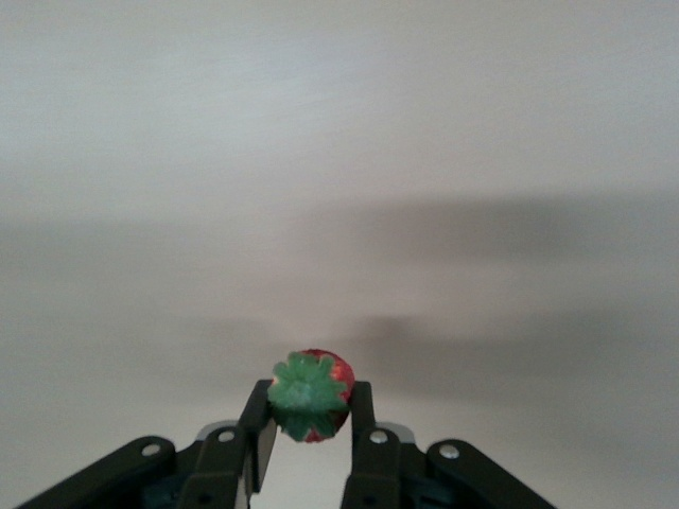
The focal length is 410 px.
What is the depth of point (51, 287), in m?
0.232
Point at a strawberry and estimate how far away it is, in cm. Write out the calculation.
Position in the image: (310, 391)
Endpoints: (300, 440), (318, 349)
Span in the image = sqrt((318 - 300)^2 + (440 - 349)^2) = 93 px
True span ≈ 3.1 cm
Distance = focal length * true span / span in the image = 410 * 3.1 / 93 = 13.7 cm
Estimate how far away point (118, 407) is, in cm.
24.6
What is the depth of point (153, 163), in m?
0.208
